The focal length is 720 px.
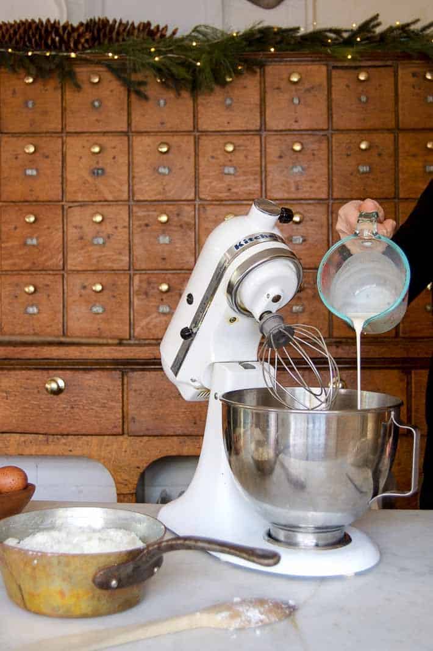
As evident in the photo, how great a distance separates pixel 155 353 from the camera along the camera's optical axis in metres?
2.45

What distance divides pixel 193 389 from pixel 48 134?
1.74 metres

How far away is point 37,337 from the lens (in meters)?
2.53

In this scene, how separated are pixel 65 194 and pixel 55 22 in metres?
0.58

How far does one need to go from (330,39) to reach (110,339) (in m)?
1.28

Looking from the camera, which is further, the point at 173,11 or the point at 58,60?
the point at 173,11

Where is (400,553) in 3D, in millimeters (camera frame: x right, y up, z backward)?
(225, -278, -879)

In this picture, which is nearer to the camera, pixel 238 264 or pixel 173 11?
pixel 238 264

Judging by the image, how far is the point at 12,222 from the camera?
2564 millimetres

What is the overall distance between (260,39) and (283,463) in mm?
1999

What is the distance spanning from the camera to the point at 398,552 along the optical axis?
0.88 metres

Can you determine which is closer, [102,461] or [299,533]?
[299,533]

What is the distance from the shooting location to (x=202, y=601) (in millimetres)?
720

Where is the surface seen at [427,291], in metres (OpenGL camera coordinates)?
(0.75, 0.12, -2.54)

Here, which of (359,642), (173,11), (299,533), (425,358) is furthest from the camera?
(173,11)

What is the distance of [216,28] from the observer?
2.69m

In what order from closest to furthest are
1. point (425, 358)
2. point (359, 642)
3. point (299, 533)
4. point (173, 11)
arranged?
point (359, 642) < point (299, 533) < point (425, 358) < point (173, 11)

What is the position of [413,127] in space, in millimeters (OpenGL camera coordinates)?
(681, 687, -2490)

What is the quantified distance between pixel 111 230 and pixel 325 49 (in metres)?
0.96

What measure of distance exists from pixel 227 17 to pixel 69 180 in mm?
1010

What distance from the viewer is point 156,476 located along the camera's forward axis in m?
2.90

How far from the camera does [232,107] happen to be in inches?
98.4

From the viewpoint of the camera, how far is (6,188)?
256 centimetres
